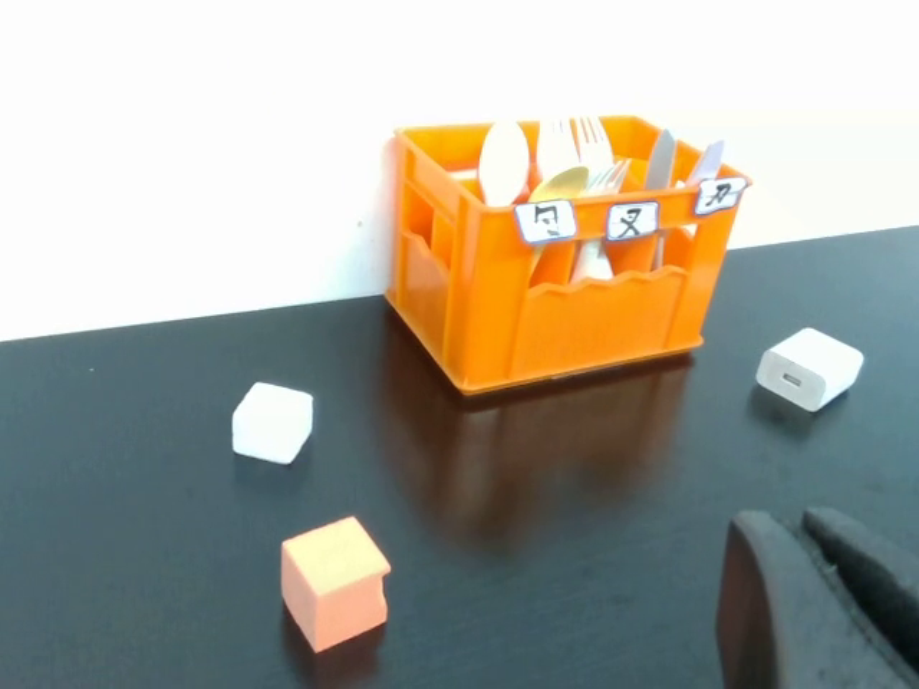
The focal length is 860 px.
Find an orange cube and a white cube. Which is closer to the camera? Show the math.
Orange cube: at (333, 566), depth ≈ 38.3 cm
White cube: at (273, 419), depth ≈ 48.4 cm
Depths: 38.3 < 48.4
Closer: orange cube
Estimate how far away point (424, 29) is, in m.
0.58
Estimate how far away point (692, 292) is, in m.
0.61
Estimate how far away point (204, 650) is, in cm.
38.4
